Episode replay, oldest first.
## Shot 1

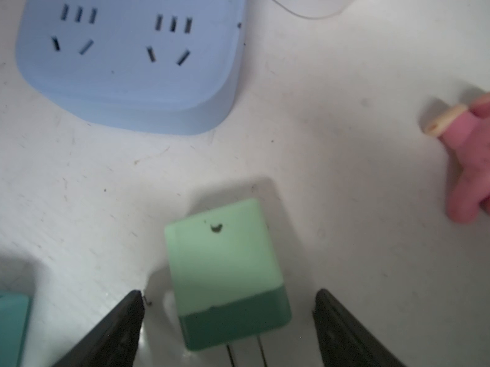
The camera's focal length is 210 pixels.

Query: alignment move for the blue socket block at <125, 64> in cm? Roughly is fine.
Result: left 4 cm / up 9 cm
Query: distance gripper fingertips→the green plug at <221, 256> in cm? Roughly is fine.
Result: 3 cm
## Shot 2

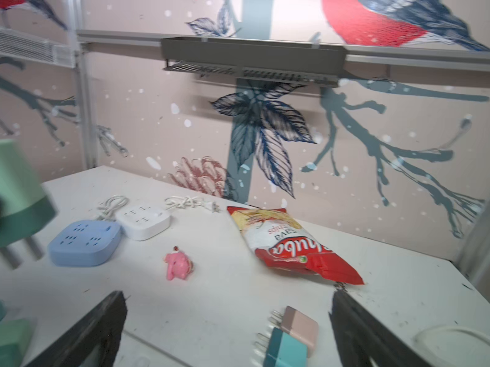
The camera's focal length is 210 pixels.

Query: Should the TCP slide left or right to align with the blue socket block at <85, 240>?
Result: left
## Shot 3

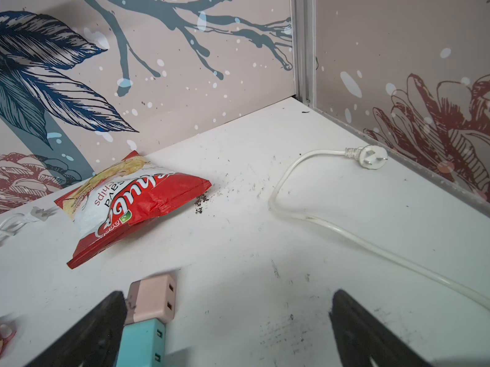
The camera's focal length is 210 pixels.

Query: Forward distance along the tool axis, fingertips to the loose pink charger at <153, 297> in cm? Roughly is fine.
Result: 8 cm
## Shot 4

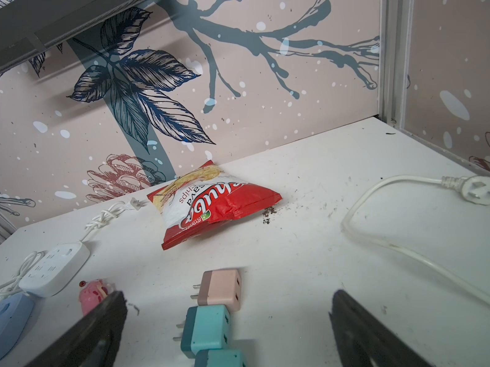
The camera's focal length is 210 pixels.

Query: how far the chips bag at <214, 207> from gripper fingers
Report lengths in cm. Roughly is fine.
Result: 21 cm
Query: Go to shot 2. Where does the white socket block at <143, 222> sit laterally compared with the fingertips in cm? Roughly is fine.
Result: left 18 cm
